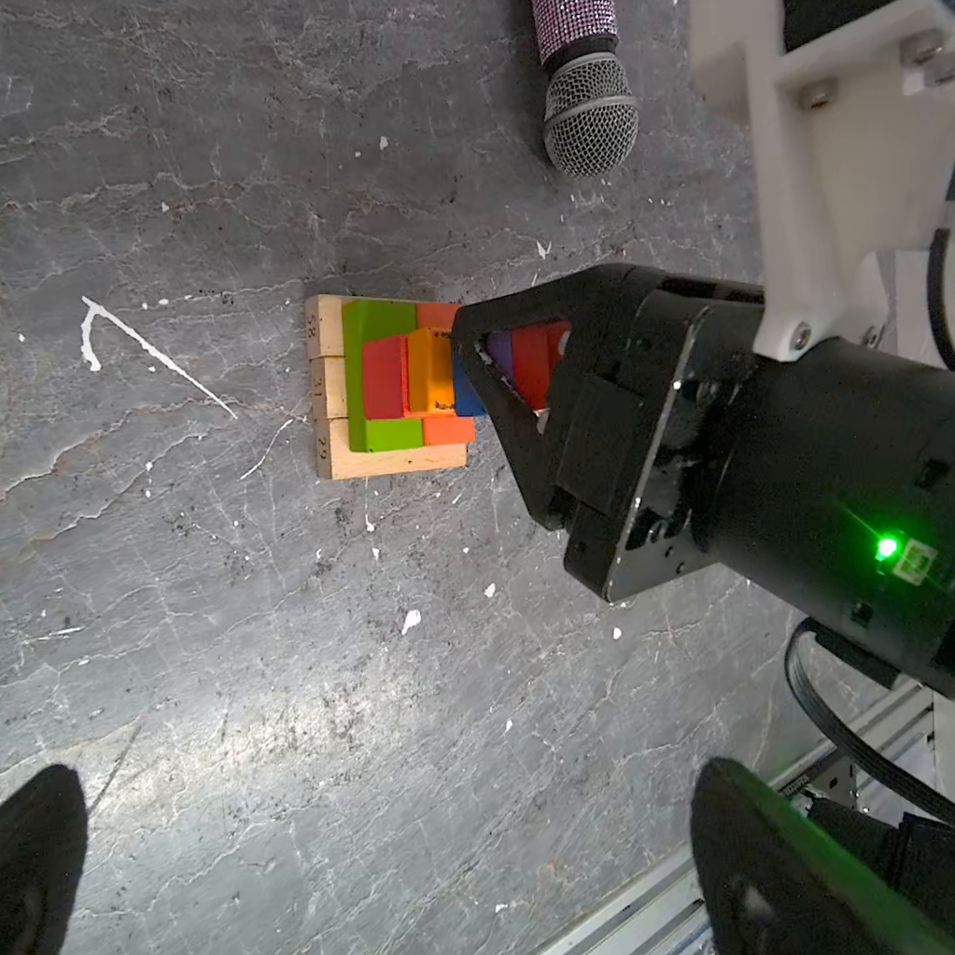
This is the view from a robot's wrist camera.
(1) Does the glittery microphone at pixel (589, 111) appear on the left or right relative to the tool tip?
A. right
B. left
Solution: A
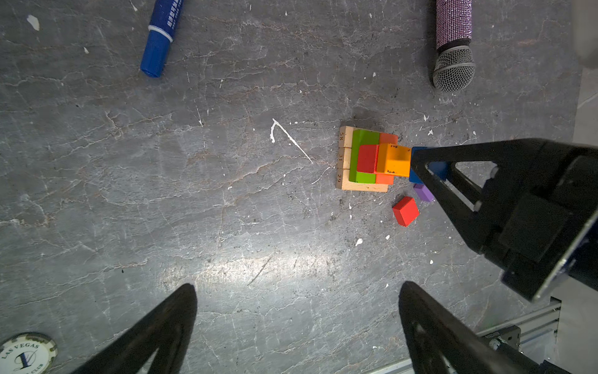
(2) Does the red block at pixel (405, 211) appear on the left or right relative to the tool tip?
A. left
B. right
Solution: B
